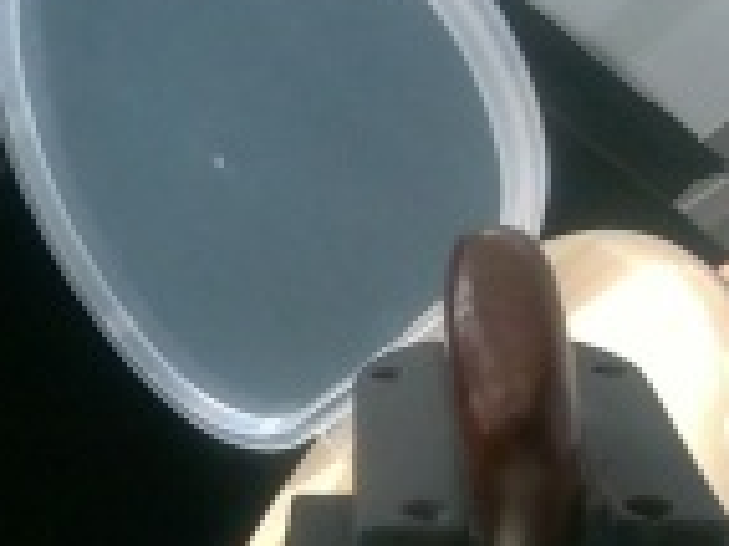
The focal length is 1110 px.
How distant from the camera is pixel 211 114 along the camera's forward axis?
23.7 cm

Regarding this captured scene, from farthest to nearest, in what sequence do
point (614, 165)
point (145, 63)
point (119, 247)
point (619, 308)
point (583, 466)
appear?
point (614, 165)
point (119, 247)
point (145, 63)
point (619, 308)
point (583, 466)

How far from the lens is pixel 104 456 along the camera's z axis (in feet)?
4.24

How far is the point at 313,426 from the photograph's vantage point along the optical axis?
26.1cm

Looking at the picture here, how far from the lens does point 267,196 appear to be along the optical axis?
0.24 m

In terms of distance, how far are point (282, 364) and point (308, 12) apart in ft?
0.32

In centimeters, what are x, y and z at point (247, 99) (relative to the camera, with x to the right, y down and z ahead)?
(-2.3, -3.4, 22.5)

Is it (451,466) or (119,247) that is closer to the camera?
(451,466)

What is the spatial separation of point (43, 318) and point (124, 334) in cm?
107.9

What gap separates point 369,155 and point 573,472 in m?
0.13

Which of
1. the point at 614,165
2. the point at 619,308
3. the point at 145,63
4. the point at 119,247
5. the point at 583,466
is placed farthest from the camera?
the point at 614,165

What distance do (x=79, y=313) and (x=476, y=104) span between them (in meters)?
1.23

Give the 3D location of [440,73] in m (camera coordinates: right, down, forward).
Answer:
(0.013, -0.032, 0.184)

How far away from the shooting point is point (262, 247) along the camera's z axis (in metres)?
0.25

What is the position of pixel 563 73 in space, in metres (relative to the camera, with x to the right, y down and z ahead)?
(0.350, -0.346, 1.979)

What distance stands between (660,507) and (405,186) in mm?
134

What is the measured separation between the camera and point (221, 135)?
23.7 cm

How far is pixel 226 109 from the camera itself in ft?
0.76

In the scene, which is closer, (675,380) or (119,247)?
(675,380)

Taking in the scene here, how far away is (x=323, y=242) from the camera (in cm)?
23.4

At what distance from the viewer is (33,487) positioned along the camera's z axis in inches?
48.66

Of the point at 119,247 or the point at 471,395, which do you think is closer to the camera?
the point at 471,395

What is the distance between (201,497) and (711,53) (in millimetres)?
1212
